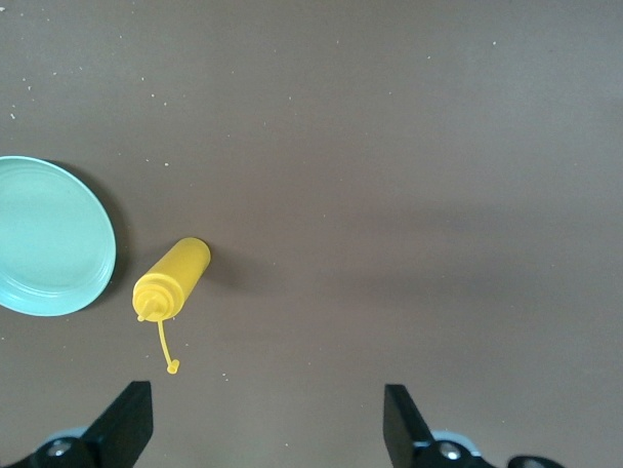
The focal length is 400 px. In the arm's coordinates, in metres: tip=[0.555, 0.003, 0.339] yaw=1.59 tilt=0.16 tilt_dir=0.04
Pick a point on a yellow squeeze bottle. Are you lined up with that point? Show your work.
Yellow squeeze bottle: pixel (162, 291)
Where the gripper would land: (284, 222)
Offset right in the picture ≈ -0.111 m
Offset up in the picture ≈ -0.033 m
Picture right, in the arm's axes = (cos(yaw), sin(yaw)) = (cos(1.59), sin(1.59)) = (-0.019, 1.000)
Picture up, in the arm's axes = (-sin(yaw), cos(yaw)) = (-1.000, -0.019)
Move = offset right × picture right + offset up × picture up = -0.111 × (-0.019, 1.000) + (-0.033) × (-1.000, -0.019) = (0.035, -0.110) m
Goal = tip + move = (0.555, 0.003) + (0.035, -0.110) = (0.590, -0.107) m
Length of the move = √(0.035² + (-0.110)²) = 0.115 m
Lined up (within 0.02 m)? 0.115 ≥ 0.02, so no
